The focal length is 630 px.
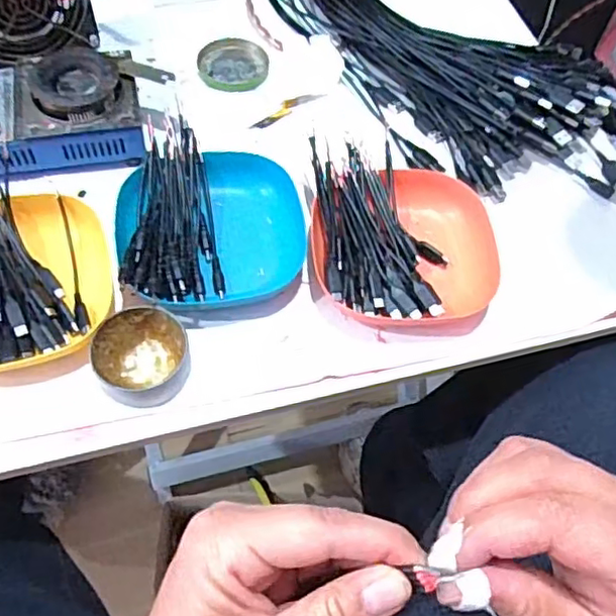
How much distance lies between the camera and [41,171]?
50.1cm

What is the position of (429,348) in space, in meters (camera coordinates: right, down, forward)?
(0.089, 0.030, 0.462)

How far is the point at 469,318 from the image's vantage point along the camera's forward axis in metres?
0.473

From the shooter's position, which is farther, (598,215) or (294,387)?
(598,215)

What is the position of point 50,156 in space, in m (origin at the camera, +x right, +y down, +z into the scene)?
(-0.205, -0.121, 0.505)

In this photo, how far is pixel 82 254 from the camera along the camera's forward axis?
1.589ft

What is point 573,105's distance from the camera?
21.76 inches

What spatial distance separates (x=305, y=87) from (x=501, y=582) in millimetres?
488

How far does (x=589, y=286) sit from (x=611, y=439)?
118mm

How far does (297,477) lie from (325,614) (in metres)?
0.721

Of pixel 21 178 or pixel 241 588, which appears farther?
pixel 21 178

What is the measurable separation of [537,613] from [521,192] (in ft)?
1.305

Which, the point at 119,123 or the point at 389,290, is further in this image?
the point at 119,123

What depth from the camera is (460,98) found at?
1.896ft

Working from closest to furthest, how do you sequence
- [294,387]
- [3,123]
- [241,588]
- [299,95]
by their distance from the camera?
[241,588] < [294,387] < [3,123] < [299,95]

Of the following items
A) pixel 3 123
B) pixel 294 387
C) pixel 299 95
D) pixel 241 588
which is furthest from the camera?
pixel 299 95

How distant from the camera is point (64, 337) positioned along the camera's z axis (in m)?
0.442

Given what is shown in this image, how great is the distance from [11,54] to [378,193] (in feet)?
1.176

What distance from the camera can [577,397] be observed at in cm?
49.3

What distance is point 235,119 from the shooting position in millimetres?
574

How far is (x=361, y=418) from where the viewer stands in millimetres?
882

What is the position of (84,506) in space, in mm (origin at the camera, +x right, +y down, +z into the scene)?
(-310, 275, 880)

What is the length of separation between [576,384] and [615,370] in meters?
0.030
